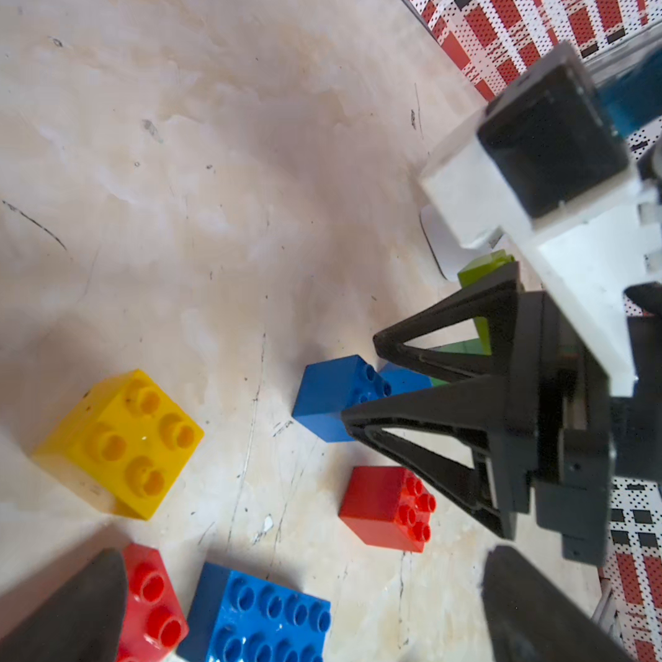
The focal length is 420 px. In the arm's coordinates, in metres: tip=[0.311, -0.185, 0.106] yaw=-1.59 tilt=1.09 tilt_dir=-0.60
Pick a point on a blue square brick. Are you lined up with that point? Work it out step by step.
Blue square brick: pixel (258, 626)
Spot straight below the gripper: (147, 549)
Gap right in the image ≈ 0.053 m
Gap up in the image ≈ -0.030 m
Image right, in the arm's axes = (cos(yaw), sin(yaw)) = (cos(-1.59), sin(-1.59)) = (-0.019, -1.000)
Image up, in the arm's axes = (-sin(yaw), cos(yaw)) = (1.000, -0.019)
Move = gap right × image right + gap up × image up = 0.053 × (-0.019, -1.000) + (-0.030) × (1.000, -0.019) = (-0.031, -0.052) m
New position = tip + move = (0.311, -0.185) + (-0.031, -0.052) = (0.280, -0.237) m
Distance to move = √((-0.031)² + (-0.052)²) = 0.061 m
Lined up (within 0.02 m)? 0.061 ≥ 0.02, so no
